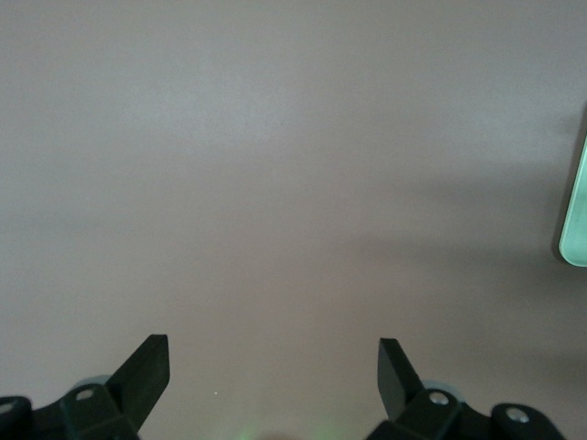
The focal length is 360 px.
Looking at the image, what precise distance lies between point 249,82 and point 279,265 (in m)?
0.297

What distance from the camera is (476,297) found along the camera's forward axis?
583mm

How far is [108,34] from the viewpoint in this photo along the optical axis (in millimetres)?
549

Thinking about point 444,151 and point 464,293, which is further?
point 464,293

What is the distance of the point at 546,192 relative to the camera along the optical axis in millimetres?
539

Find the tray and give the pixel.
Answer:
[576, 215]

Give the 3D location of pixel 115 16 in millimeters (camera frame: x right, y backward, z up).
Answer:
(-279, -543, 321)

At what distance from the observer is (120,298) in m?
0.648

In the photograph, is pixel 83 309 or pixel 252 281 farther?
pixel 83 309

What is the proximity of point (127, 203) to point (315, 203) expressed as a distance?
0.323m

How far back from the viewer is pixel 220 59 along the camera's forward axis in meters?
0.542

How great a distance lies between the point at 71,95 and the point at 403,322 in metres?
0.666

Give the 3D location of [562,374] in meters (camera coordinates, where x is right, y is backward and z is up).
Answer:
(0.450, -0.596, -0.255)

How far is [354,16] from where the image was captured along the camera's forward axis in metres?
0.512

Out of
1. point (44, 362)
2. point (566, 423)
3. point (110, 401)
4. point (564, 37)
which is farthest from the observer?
point (44, 362)

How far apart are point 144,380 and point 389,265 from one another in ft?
1.652

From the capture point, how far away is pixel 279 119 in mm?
553

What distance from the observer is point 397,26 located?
50.9cm
